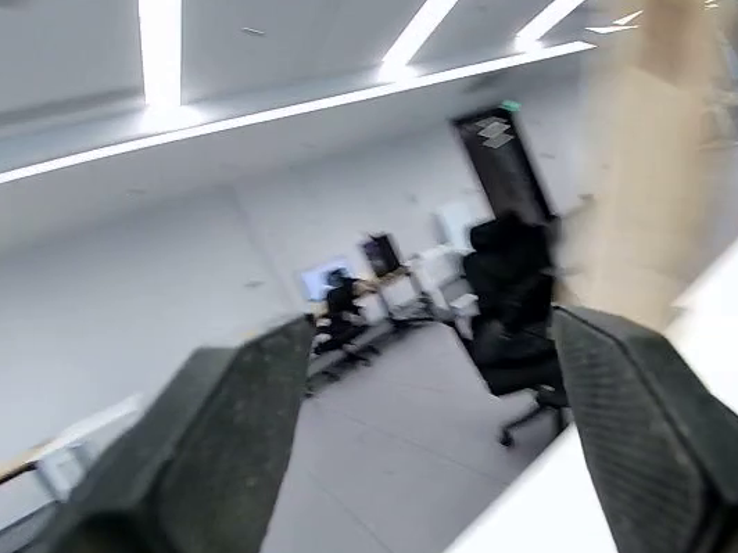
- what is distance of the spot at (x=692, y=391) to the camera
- 5.6 centimeters
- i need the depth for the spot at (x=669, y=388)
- 5.6 centimeters
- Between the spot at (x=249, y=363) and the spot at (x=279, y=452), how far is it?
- 2.1 centimeters
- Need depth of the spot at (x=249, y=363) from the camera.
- 7.3 centimeters
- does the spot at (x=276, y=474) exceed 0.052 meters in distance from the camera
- yes
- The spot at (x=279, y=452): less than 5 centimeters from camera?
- no
